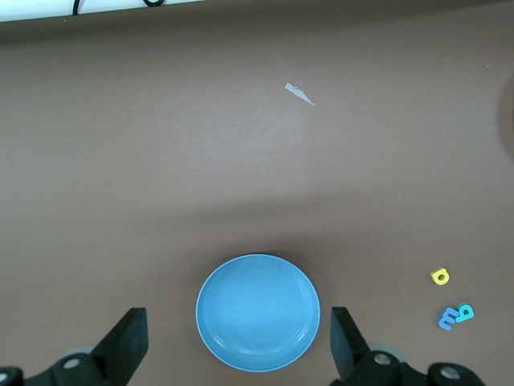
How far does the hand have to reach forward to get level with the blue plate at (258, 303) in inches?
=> approx. 13.4 inches
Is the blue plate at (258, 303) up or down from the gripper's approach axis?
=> down
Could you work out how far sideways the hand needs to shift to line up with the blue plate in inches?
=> 0.3 inches to the right
